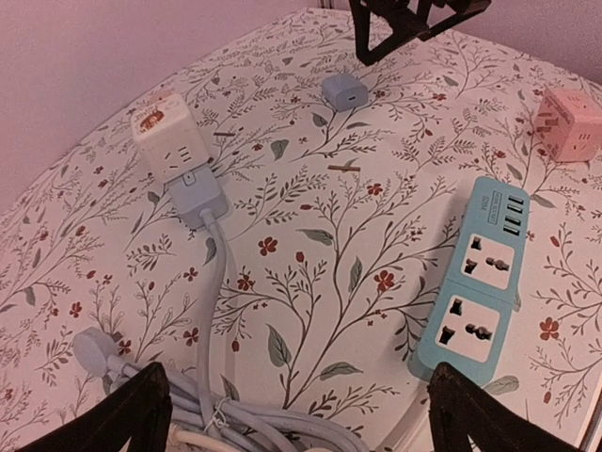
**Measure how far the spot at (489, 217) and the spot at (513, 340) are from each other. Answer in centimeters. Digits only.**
8.8

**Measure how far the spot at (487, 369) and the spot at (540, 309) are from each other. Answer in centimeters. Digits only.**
8.2

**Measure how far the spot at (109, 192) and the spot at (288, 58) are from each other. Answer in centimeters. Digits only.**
33.8

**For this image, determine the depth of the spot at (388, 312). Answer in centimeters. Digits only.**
20.7

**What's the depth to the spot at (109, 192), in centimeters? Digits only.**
34.4

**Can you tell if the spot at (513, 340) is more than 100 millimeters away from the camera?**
yes

